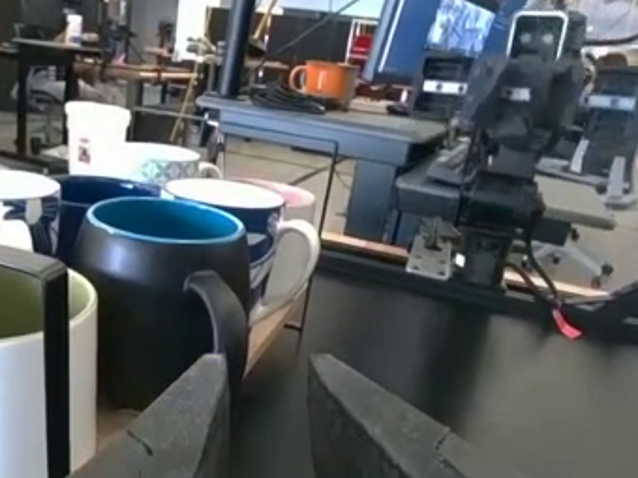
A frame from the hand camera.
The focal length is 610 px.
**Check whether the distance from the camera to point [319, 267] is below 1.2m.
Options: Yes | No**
Yes

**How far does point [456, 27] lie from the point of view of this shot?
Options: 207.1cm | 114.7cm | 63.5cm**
114.7cm

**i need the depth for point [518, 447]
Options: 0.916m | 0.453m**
0.453m

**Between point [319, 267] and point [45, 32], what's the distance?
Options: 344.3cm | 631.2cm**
344.3cm

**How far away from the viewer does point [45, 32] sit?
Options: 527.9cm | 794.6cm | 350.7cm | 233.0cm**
350.7cm

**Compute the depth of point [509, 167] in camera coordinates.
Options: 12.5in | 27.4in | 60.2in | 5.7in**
27.4in

